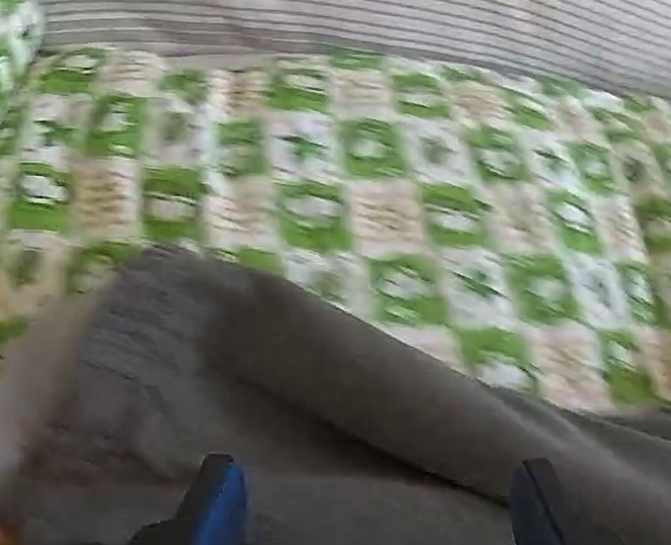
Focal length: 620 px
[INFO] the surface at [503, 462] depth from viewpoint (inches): 7.5
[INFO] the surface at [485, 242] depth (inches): 11.9
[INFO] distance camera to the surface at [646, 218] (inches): 13.5
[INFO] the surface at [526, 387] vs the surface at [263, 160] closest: surface at [526, 387]
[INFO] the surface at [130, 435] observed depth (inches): 7.7
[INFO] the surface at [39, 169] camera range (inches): 10.9
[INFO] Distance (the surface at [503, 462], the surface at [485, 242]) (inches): 5.4
